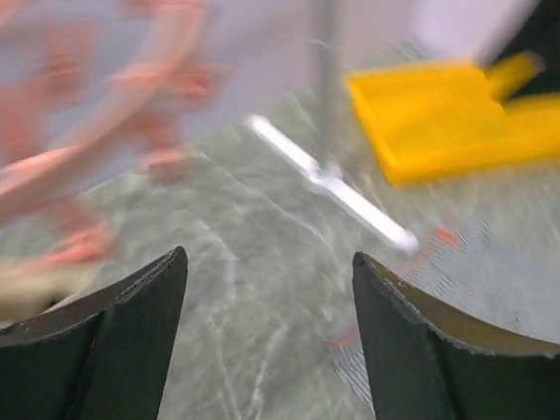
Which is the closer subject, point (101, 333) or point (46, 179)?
point (101, 333)

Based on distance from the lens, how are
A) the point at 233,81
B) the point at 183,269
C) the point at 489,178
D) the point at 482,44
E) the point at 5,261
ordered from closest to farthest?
the point at 183,269 < the point at 5,261 < the point at 489,178 < the point at 233,81 < the point at 482,44

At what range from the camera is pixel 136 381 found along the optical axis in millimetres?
100

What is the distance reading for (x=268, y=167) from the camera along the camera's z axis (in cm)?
68.1

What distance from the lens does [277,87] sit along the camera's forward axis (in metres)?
0.782

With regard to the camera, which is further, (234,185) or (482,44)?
(482,44)

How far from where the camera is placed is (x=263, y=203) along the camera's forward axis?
632 millimetres

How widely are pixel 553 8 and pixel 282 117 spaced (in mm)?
497

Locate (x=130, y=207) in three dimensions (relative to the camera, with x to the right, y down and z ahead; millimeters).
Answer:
(-244, -5, 634)

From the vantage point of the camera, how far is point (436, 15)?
878 millimetres

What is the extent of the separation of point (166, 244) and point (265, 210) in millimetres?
161

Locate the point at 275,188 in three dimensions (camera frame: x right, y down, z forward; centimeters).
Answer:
(-0.8, -3.6, 65.1)

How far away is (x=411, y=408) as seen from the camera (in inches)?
3.11

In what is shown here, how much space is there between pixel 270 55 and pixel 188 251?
1.297 feet

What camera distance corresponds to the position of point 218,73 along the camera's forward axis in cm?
68.0

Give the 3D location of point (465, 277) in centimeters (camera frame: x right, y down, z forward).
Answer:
(26.2, 9.5, 53.9)

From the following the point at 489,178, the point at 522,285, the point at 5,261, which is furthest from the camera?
the point at 489,178

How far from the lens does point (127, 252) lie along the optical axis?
58.0 centimetres

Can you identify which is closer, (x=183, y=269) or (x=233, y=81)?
(x=183, y=269)

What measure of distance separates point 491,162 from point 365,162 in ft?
0.668

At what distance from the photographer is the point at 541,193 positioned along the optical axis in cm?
63.1

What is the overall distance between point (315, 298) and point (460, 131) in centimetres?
44.6

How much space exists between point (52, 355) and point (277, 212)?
1.820 ft
